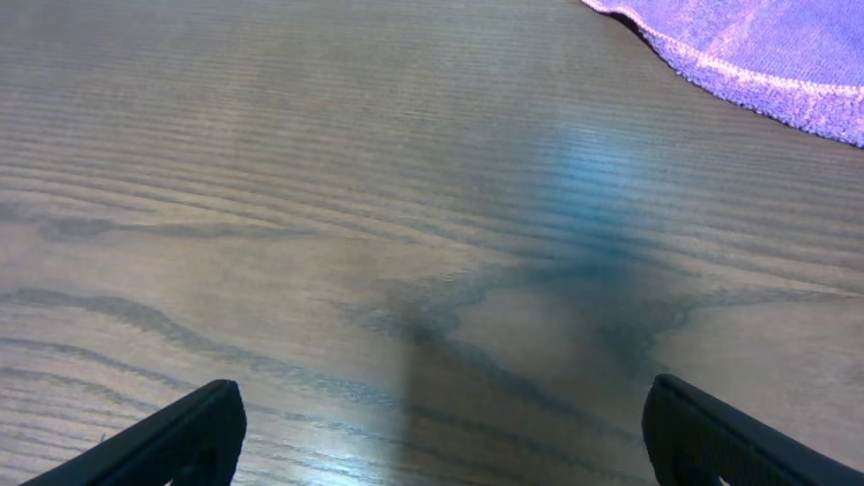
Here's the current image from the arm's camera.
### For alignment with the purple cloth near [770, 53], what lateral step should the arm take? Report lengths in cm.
Right by 18.8 cm

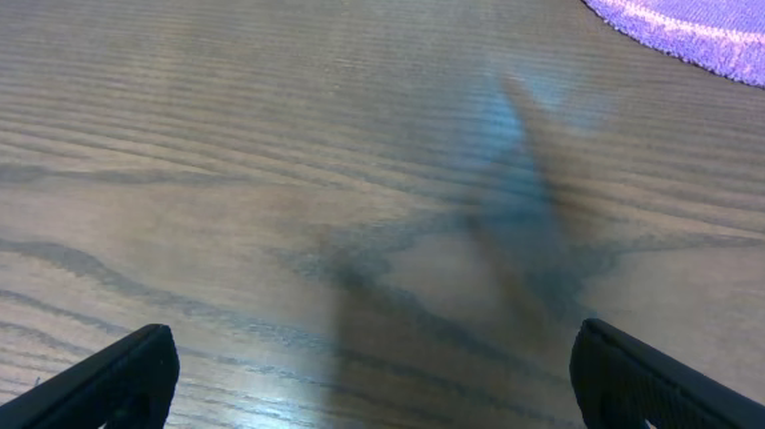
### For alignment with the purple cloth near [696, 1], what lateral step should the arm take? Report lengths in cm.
Right by 18.9 cm

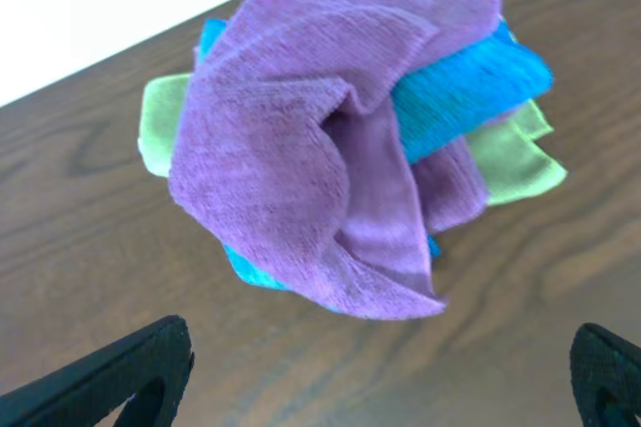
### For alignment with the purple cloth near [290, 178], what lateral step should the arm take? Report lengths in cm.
Left by 4.2 cm

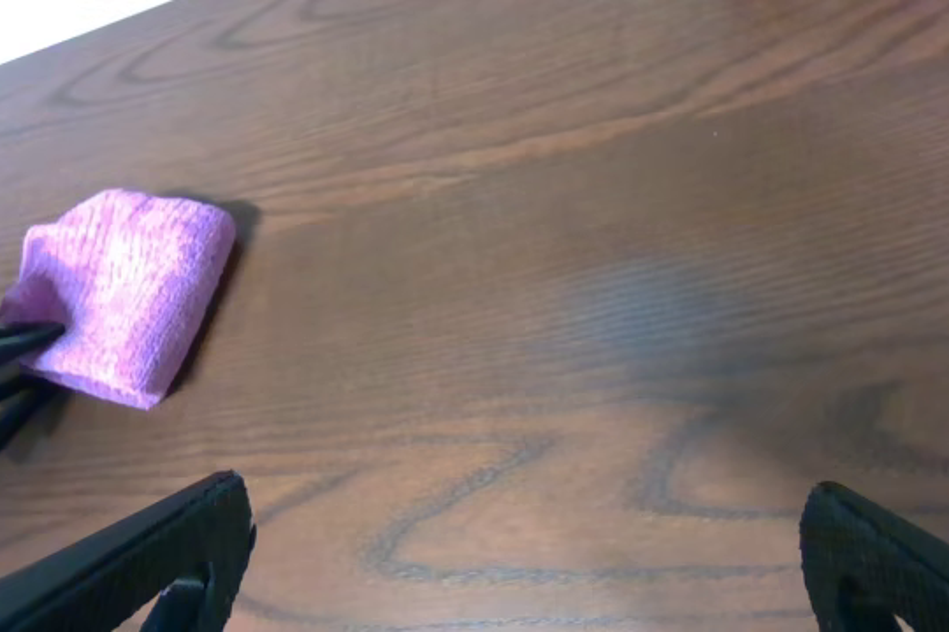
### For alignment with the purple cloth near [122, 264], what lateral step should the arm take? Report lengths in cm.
Left by 26.7 cm

